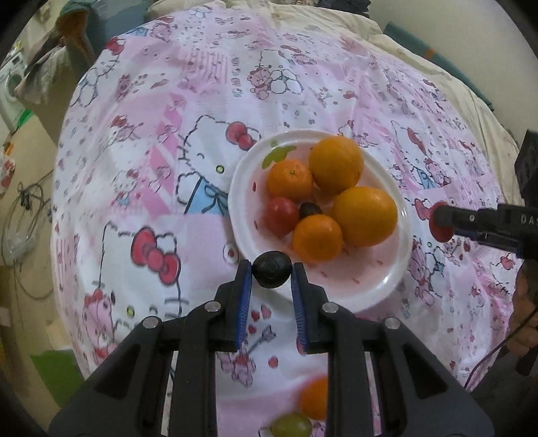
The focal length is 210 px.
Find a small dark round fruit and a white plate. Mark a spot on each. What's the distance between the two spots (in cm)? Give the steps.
Small dark round fruit: pixel (271, 274), depth ≈ 11.7 cm
White plate: pixel (399, 262), depth ≈ 17.8 cm
Gap in the image plane ≈ 13.3 cm
Depth gap = 17.8 − 11.7 = 6.1 cm
Total distance = √(gap in the image plane² + depth gap²) = √(13.3² + 6.1²) = 14.6 cm
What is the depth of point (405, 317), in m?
0.172
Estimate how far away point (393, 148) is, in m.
0.266
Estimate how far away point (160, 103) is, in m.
0.201
